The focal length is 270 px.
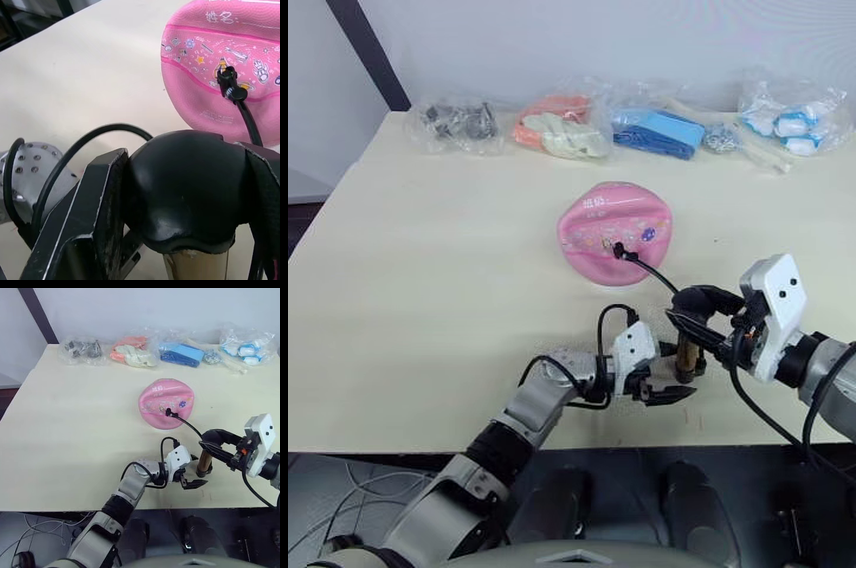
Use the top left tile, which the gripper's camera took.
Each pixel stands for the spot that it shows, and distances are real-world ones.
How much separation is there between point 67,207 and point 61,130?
33.3 cm

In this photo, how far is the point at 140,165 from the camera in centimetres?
8.3

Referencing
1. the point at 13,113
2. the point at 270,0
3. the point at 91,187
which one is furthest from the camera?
the point at 13,113

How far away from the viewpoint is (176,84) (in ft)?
0.847

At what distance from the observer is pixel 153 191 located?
0.076 m

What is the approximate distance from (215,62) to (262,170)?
0.214m

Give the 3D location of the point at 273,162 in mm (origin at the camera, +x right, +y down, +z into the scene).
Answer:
(37, 6, 72)

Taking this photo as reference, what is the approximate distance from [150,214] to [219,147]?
0.031m

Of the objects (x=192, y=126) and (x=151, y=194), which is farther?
(x=192, y=126)

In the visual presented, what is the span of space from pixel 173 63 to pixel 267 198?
0.212 m

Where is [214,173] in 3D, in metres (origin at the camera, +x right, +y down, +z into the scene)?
(0.022, 0.010, 0.076)

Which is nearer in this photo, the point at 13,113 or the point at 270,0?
the point at 270,0

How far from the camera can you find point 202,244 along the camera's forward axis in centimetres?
6.8

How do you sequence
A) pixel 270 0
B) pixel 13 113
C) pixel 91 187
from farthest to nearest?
pixel 13 113 > pixel 270 0 > pixel 91 187

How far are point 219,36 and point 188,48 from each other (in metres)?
0.033

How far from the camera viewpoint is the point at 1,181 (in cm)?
21.0

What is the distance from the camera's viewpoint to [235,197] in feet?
0.241

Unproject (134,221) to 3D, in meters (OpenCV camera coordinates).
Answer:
(-0.002, 0.024, 0.078)

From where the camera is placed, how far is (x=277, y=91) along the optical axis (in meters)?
0.224

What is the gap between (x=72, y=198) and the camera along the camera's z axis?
0.219 ft

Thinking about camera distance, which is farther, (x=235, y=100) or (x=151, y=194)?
(x=235, y=100)

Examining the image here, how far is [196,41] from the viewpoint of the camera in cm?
26.7

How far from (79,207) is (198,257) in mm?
46
